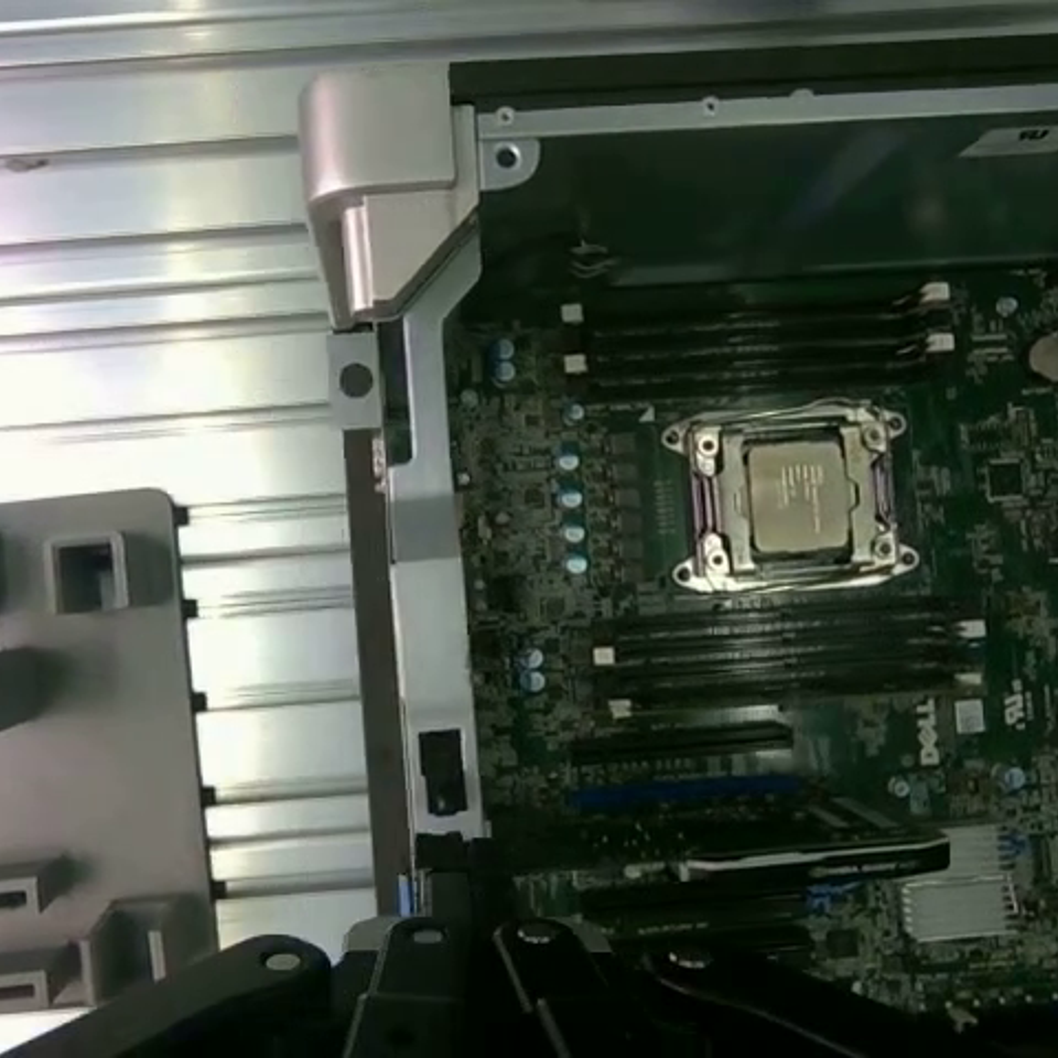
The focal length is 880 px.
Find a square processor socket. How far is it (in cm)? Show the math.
Pixel: (790, 483)
Endpoints: (691, 505), (891, 489)
Apparent size = √((891 - 691)² + (505 - 489)²) = 201 px
True size ≈ 8.3 cm
Distance = focal length × true size / apparent size = 880 × 8.3 / 201 = 36.3 cm
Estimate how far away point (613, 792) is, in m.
0.35
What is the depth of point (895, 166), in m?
0.26
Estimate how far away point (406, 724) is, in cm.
20.2
